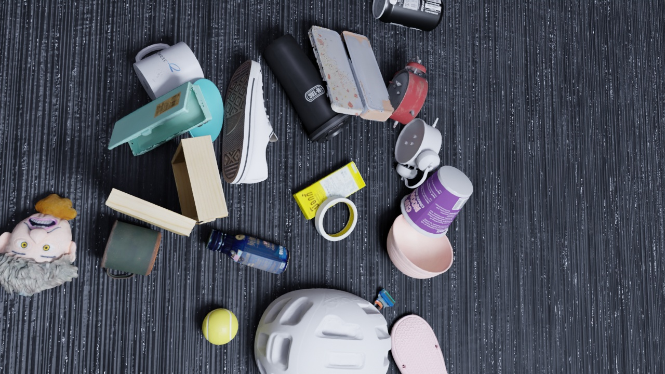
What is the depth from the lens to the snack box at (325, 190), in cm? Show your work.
Edges: (299, 208), (360, 173)
Actual size across the view: about 14.7 cm
Size in pixels = sqrt((360 - 299)^2 + (208 - 173)^2) = 70 px
Focal length: about 480 px
Depth = focal length * actual size / size in pixels = 480 * 14.7 / 70 = 100.8 cm
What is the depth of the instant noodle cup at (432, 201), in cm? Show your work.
Edges: (457, 168), (416, 230)
Actual size across the view: about 15.9 cm
Size in pixels = sqrt((457 - 416)^2 + (230 - 168)^2) = 74 px
Depth = focal length * actual size / size in pixels = 480 * 15.9 / 74 = 103.1 cm
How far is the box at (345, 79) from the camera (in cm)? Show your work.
Edges: (311, 26), (385, 120)
Actual size across the view: about 24.6 cm
Size in pixels = sqrt((385 - 311)^2 + (120 - 26)^2) = 120 px
Depth = focal length * actual size / size in pixels = 480 * 24.6 / 120 = 98.4 cm
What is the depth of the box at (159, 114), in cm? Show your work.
Edges: (108, 145), (204, 98)
Actual size across the view: about 18.4 cm
Size in pixels = sqrt((204 - 108)^2 + (145 - 98)^2) = 107 px
Depth = focal length * actual size / size in pixels = 480 * 18.4 / 107 = 82.5 cm
